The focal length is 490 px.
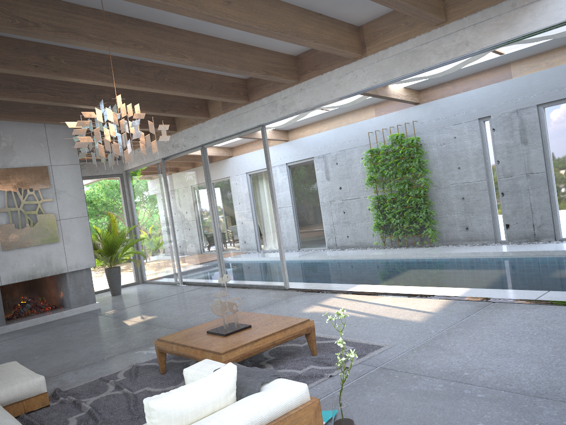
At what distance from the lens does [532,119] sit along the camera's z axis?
889cm

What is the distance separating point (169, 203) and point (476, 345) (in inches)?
300

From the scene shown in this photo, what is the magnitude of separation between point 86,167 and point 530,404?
10374 millimetres

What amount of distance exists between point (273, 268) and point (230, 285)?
4.45ft

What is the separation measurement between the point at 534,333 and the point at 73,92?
6.72m

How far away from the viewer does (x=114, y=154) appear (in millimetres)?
3738

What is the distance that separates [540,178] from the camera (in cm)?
891

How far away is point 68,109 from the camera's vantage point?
27.4ft

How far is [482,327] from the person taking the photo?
461 cm

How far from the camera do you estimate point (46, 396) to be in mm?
4194

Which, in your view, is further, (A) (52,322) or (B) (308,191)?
(B) (308,191)

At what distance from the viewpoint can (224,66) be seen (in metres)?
6.23

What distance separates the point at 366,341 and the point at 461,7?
365cm

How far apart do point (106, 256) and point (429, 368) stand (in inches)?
324

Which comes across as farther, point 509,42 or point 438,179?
point 438,179

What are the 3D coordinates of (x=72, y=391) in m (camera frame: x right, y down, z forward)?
(-1.94, 1.65, 4.52)

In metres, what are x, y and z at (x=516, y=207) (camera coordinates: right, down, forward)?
(4.43, -0.10, 9.29)

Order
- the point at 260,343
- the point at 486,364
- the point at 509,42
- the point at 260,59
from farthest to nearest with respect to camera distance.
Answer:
the point at 260,59
the point at 509,42
the point at 260,343
the point at 486,364

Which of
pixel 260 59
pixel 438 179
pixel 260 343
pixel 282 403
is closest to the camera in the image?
pixel 282 403

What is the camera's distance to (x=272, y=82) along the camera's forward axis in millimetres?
7548

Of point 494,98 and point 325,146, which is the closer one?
point 494,98

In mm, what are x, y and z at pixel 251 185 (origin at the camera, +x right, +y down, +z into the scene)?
(-541, -474, 8486)

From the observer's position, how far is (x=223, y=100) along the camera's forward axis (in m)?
7.76
